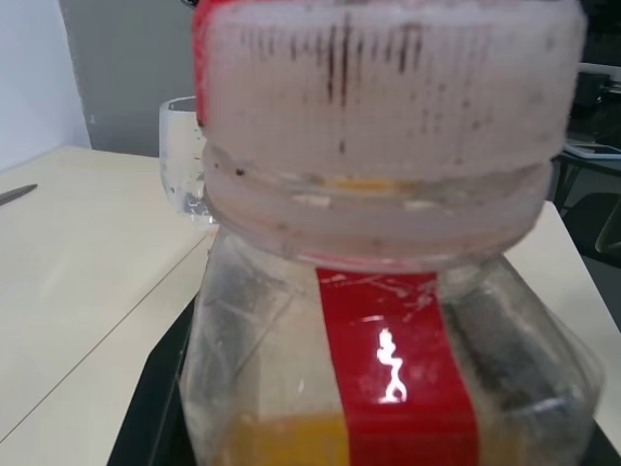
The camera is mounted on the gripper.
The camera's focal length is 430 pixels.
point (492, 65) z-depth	0.080 metres
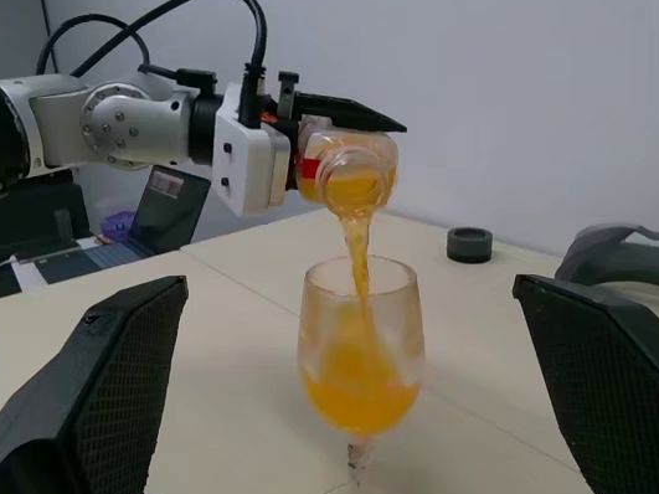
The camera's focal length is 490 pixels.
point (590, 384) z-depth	0.079 metres
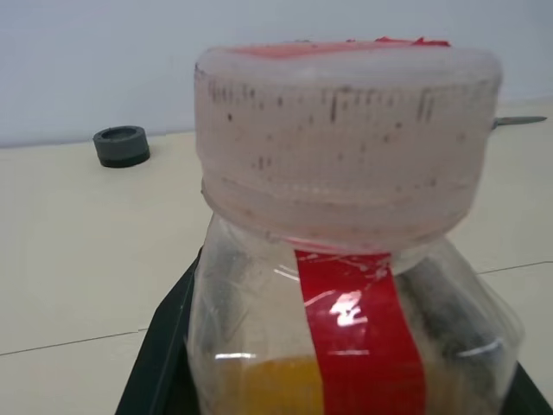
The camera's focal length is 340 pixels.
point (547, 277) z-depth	0.232 metres
